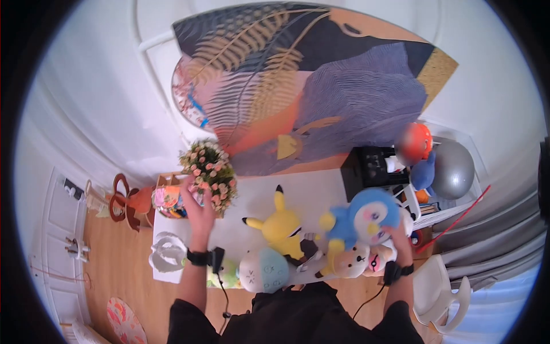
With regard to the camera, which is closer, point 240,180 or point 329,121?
point 329,121

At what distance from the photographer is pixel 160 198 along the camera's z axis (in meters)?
0.654

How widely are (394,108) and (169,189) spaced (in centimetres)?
97.1

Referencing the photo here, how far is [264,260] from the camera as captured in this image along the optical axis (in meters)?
0.638

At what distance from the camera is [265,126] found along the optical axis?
0.552m

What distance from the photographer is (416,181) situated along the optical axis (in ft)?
2.597

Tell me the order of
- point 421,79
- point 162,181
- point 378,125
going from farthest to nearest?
1. point 162,181
2. point 378,125
3. point 421,79

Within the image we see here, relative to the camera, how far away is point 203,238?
0.376m

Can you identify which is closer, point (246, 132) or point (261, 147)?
point (246, 132)

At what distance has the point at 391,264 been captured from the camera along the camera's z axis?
364mm

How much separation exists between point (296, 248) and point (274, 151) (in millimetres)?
401

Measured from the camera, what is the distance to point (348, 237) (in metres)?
0.449

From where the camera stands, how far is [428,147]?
851 mm

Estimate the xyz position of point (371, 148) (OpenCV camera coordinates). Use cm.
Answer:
(42.1, -15.8, 76.6)

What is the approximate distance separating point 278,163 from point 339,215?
45.5 cm

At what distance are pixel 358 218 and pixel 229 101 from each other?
0.447 m

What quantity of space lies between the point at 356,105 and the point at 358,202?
308 millimetres

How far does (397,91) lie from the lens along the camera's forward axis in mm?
424

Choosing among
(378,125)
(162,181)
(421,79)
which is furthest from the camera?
(162,181)

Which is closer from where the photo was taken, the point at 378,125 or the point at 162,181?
the point at 378,125

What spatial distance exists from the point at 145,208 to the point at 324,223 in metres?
1.613

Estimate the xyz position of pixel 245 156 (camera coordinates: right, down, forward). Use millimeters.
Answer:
(-157, -101, 707)

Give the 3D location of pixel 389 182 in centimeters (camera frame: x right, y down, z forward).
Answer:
(51.1, 0.6, 74.7)
